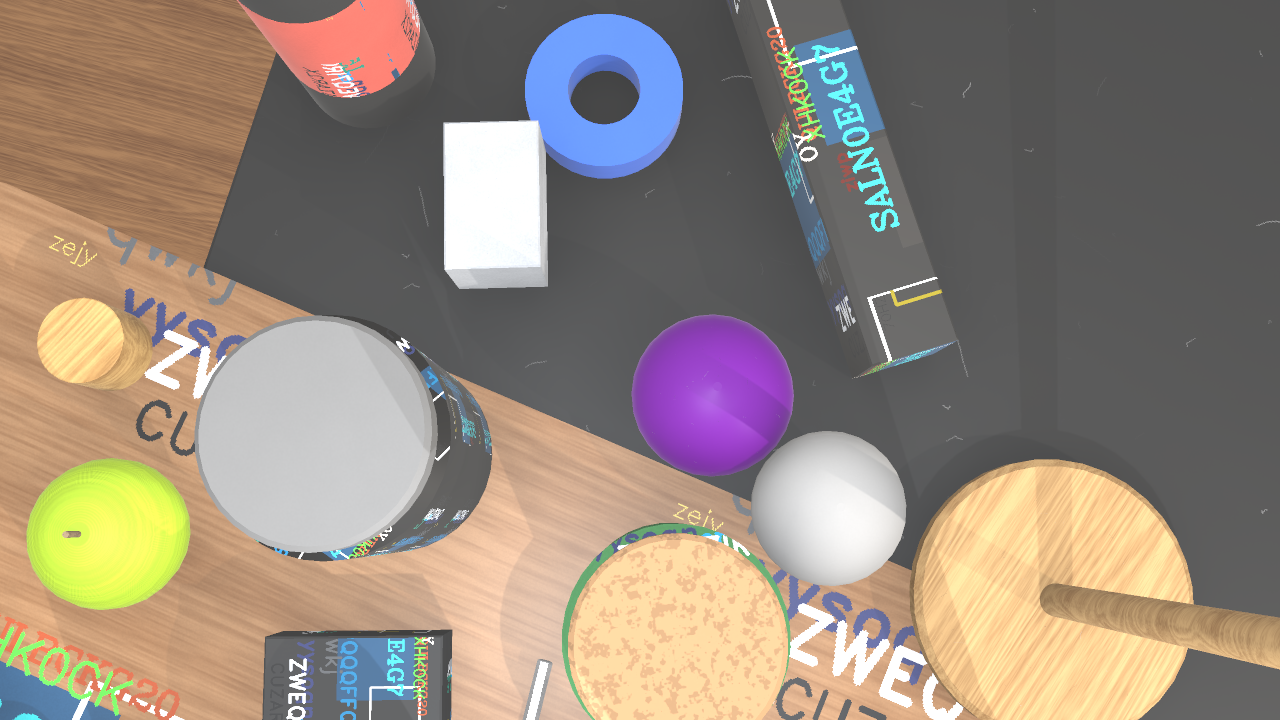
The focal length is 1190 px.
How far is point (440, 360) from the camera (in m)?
0.526
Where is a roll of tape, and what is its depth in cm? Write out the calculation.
Position in the image: (621, 56)
Opposite edges: (604, 14), (604, 177)
Size in the image = 177 - 14 = 163 px
Real size ≈ 7.3 cm
Depth = focal length · real size / size in the image = 1190 · 7.3 / 163 = 53.3 cm
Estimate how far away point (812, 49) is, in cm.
50.0
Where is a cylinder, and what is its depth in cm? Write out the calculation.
Position in the image: (94, 345)
Opposite edges: (81, 384), (108, 305)
Size in the image = √((108 - 81)² + (384 - 305)²) = 83 px
Real size ≈ 3.4 cm
Depth = focal length · real size / size in the image = 1190 · 3.4 / 83 = 48.7 cm
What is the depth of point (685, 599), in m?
0.391
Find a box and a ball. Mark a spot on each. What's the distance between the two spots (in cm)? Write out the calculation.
Box: pixel (495, 204), depth ≈ 49.1 cm
Ball: pixel (712, 395), depth ≈ 45.7 cm
Offset across the image ≈ 11.7 cm
Depth offset = 49.1 - 45.7 = 3.4 cm
Straight-line distance = √(offset across the image² + depth offset²) = √(11.7² + 3.4²) = 12.2 cm
